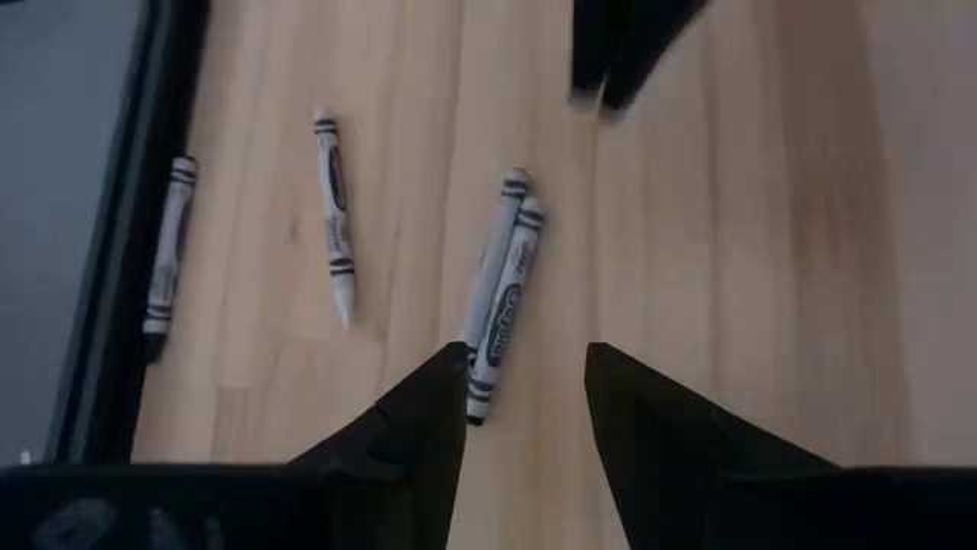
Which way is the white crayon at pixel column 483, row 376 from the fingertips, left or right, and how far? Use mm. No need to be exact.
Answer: Left 13 mm.
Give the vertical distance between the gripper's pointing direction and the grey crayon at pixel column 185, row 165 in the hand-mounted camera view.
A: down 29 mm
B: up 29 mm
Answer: B
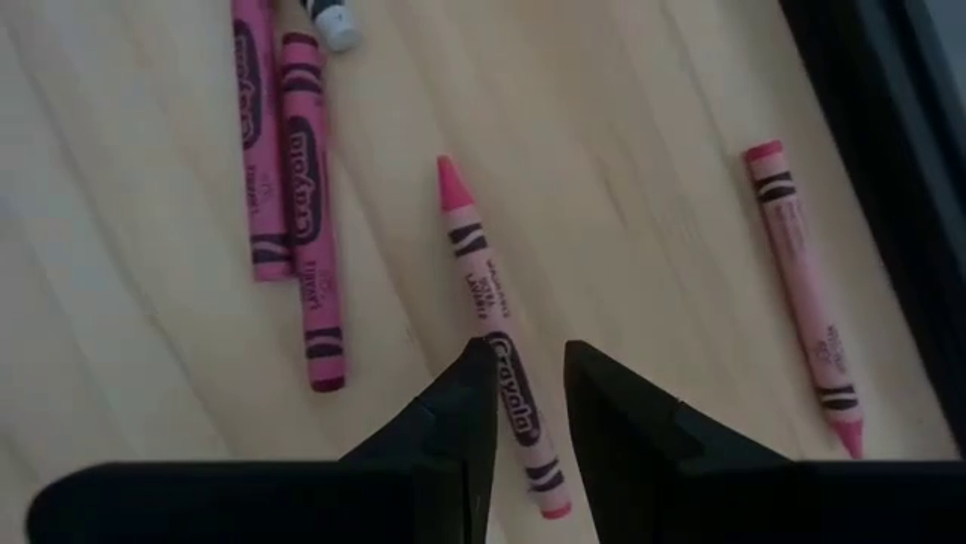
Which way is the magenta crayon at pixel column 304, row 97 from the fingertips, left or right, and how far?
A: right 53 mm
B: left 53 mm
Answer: B
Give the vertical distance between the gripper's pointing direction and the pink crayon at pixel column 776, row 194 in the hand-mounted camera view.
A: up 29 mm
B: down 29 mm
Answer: A
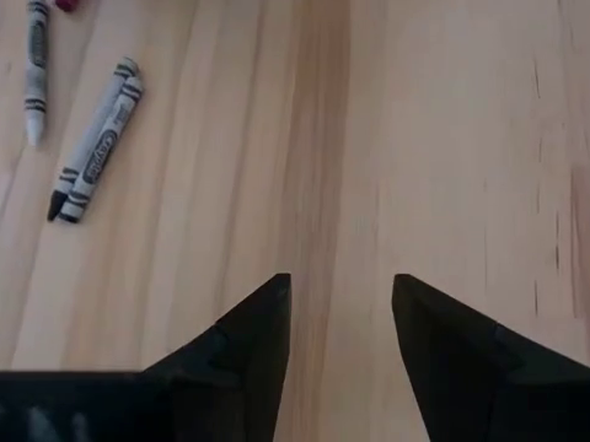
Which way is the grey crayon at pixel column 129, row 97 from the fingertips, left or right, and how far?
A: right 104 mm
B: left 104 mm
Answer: B
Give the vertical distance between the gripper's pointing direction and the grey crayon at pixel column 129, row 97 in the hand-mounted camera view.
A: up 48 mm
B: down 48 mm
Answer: A
